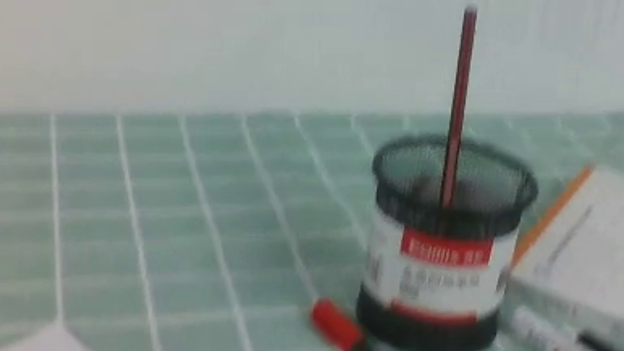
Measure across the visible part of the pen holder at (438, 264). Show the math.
True span ≈ 7.6 cm
Edge pixels: (372, 235), (510, 258)
Span in pixels = √((510 − 372)² + (258 − 235)²) = 140 px
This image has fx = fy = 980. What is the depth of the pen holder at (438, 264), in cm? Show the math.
Depth = focal length × true span ÷ span in pixels = 980 × 7.6 ÷ 140 = 53.2 cm
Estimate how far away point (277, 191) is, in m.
0.70
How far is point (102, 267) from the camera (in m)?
0.59
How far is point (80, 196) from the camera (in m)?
0.67
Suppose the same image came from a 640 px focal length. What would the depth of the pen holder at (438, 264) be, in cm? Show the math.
Depth = focal length × true span ÷ span in pixels = 640 × 7.6 ÷ 140 = 34.7 cm
